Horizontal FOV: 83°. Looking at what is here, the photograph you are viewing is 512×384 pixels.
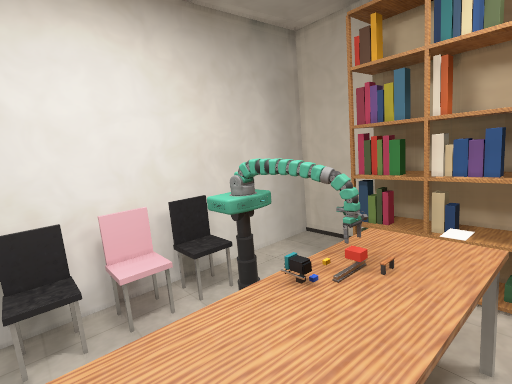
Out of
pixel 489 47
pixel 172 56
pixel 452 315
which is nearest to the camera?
pixel 452 315

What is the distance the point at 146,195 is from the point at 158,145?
0.53 metres

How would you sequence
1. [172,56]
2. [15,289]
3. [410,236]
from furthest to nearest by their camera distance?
[172,56]
[15,289]
[410,236]

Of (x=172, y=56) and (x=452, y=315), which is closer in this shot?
(x=452, y=315)

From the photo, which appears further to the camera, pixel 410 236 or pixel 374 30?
pixel 374 30

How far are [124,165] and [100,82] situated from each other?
0.77 m

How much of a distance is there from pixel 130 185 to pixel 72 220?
58.0cm

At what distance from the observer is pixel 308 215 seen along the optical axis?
4617 millimetres

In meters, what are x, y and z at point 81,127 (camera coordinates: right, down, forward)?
(-1.540, -0.569, 2.575)

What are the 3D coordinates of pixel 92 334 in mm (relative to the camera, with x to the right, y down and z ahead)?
(-1350, 1176, 2407)

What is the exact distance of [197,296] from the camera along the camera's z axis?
2.88 metres

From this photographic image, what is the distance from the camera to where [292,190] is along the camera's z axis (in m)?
4.41

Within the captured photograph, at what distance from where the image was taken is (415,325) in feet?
3.42

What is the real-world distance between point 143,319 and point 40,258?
3.150 feet

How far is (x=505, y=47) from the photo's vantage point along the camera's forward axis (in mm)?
2286

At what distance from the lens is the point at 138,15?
9.254 ft

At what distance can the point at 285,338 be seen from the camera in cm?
103.3

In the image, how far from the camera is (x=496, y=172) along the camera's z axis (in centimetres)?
217.2

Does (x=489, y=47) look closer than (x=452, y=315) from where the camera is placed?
No

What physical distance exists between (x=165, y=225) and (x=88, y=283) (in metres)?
0.87

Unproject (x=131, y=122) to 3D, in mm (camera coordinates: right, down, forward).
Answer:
(-1214, -678, 2844)

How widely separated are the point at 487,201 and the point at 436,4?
5.518 feet

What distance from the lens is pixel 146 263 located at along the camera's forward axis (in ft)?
8.42
